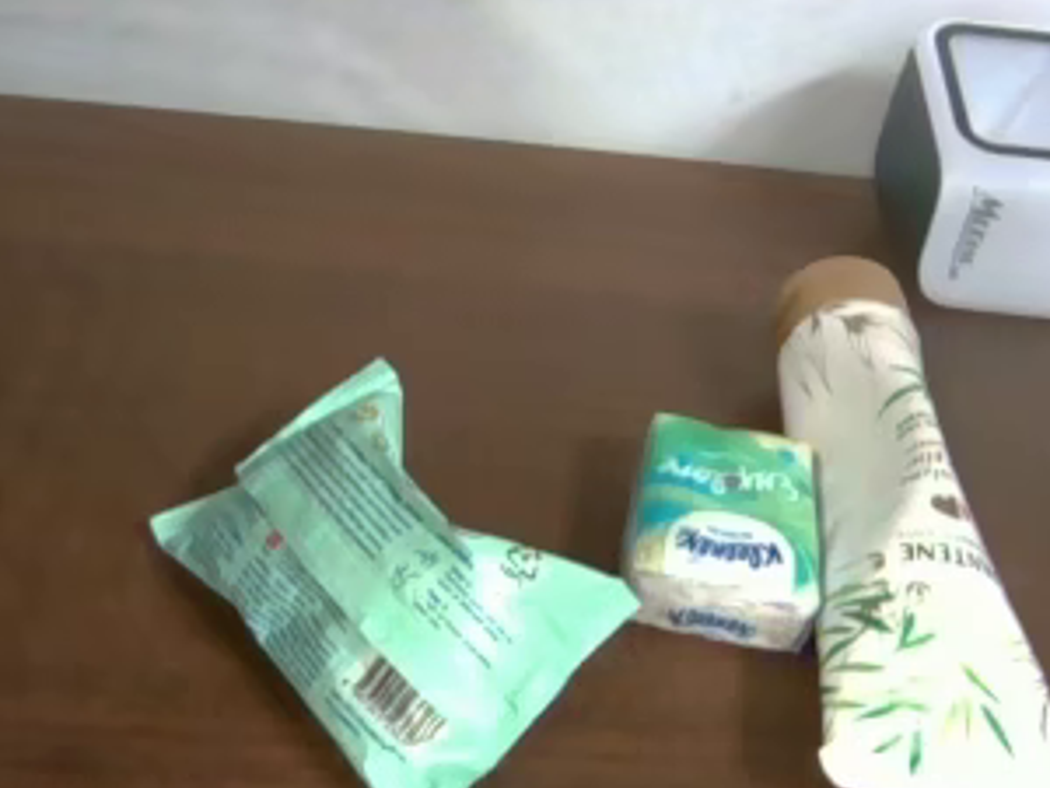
(1) Is the green-and-white tissue pack at column 719, row 541's width bigger than 10 cm? Yes or no?
Solution: no
(2) what depth is the mint-green packet at column 425, row 625 at
[centimetres]
Solution: 27.4
(3) Please compute the straight-line distance between the green-and-white tissue pack at column 719, row 541 and the mint-green packet at column 425, row 625. [centimetres]
Solution: 9.9
